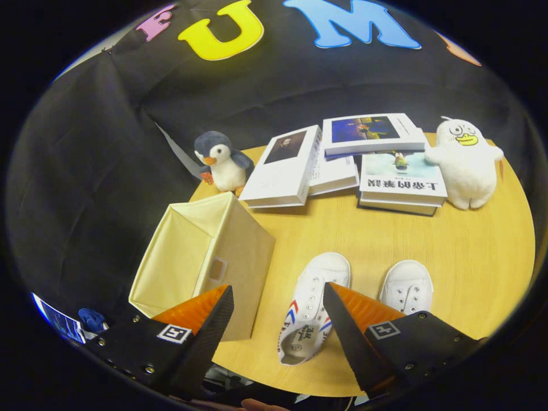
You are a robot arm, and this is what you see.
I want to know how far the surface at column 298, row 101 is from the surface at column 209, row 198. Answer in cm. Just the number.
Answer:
50.7
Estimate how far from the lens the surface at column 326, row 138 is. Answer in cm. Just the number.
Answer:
41.3
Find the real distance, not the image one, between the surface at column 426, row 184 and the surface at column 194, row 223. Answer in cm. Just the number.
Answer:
50.2
